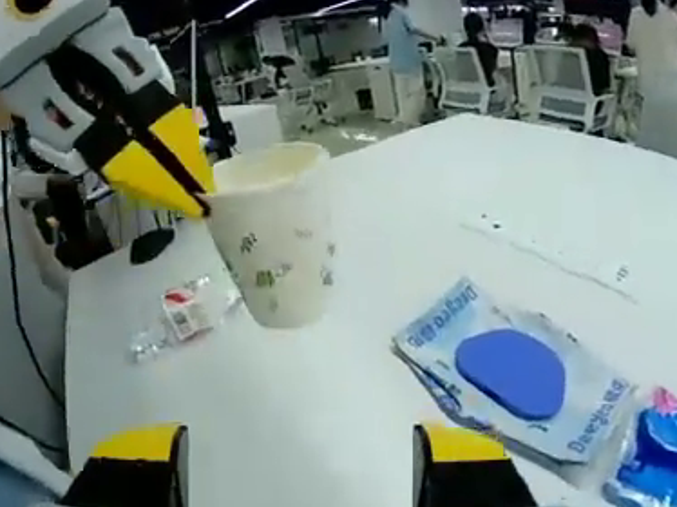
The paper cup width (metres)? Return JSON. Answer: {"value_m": 0.054}
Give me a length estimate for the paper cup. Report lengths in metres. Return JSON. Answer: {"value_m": 0.092}
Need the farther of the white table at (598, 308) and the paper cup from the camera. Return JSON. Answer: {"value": "white table"}
